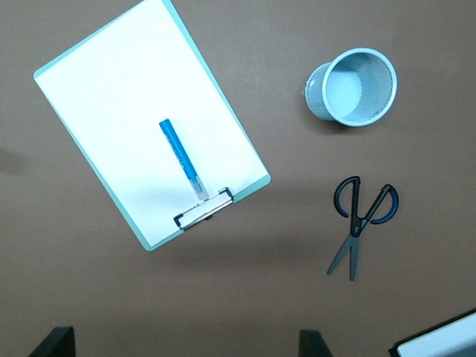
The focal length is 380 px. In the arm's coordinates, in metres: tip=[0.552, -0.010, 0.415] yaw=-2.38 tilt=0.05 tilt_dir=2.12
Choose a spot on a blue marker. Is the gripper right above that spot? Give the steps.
Blue marker: pixel (166, 125)
Going straight down, the gripper lands at: (209, 193)
Error right in the picture ≈ -0.060 m
Error up in the picture ≈ 0.101 m
Picture right, in the arm's axes = (cos(yaw), sin(yaw)) = (cos(-2.38), sin(-2.38)) = (-0.724, -0.690)
Picture up, in the arm's axes = (-sin(yaw), cos(yaw)) = (0.690, -0.724)
Move = error right * picture right + error up * picture up = -0.060 * (-0.724, -0.690) + 0.101 * (0.690, -0.724) = (0.113, -0.032) m
Target = tip + move = (0.552, -0.010) + (0.113, -0.032) = (0.665, -0.042) m
Length of the move = sqrt(0.113^2 + (-0.032)^2) = 0.117 m
Lined up (within 0.02 m)? 0.117 >= 0.02, so no
